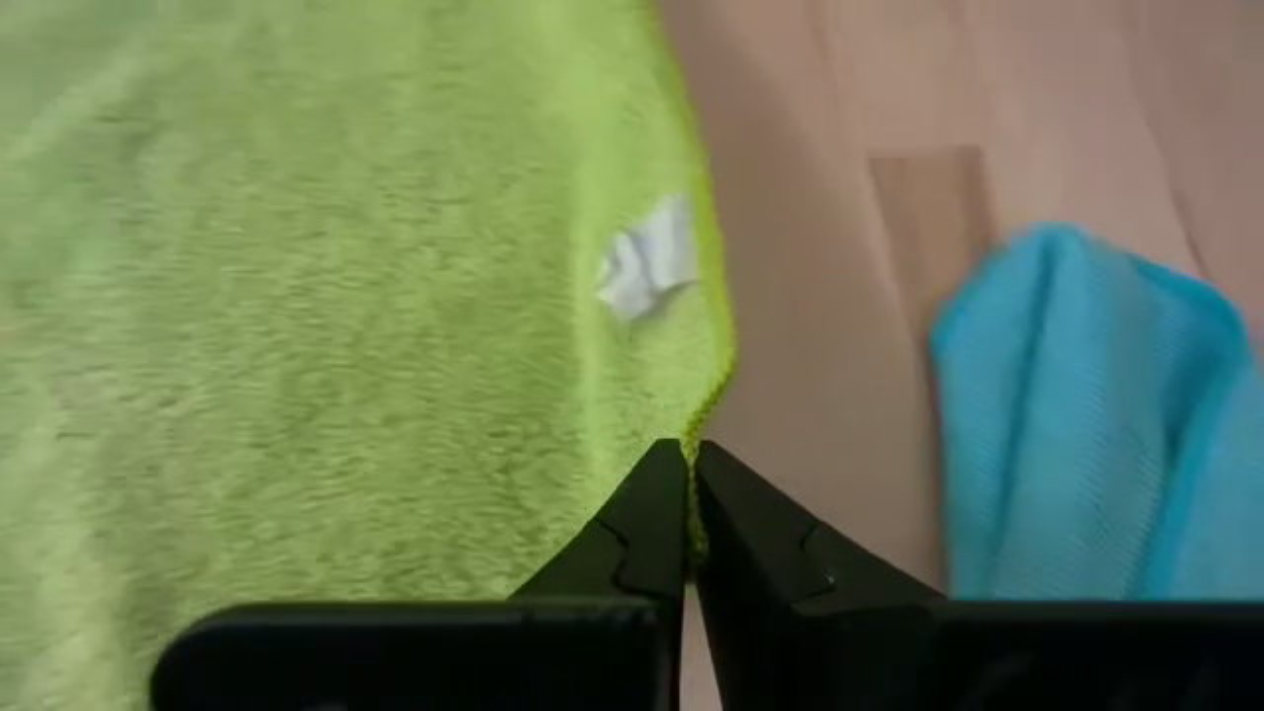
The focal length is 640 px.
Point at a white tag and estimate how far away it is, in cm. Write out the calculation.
Pixel: (646, 259)
Endpoints: (603, 301), (692, 229)
Span in the image = sqrt((692 - 603)^2 + (301 - 229)^2) = 114 px
True span ≈ 2.6 cm
Depth = focal length * true span / span in the image = 640 * 2.6 / 114 = 14.6 cm
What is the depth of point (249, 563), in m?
0.13
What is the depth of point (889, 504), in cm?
15.0
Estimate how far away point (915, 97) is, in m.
0.17
